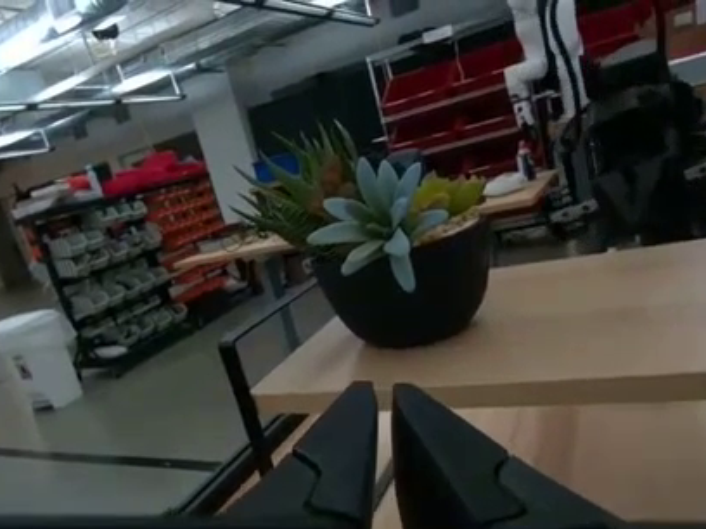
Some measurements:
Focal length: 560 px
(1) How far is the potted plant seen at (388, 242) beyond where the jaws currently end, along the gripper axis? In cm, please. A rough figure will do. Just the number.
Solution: 16
